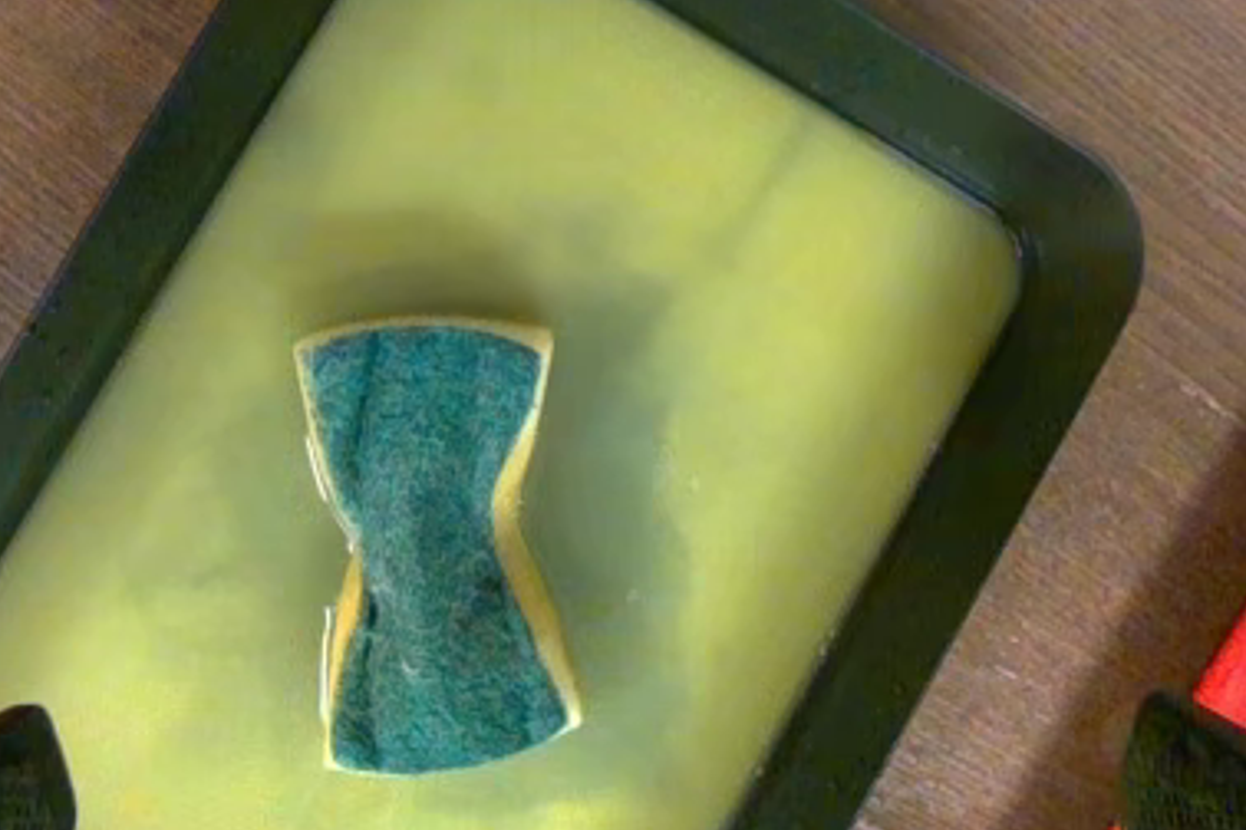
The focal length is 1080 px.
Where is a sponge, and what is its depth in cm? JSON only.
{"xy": [426, 551], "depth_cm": 21.3}
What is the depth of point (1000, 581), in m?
0.261
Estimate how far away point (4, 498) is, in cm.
21.7
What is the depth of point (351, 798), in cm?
23.9
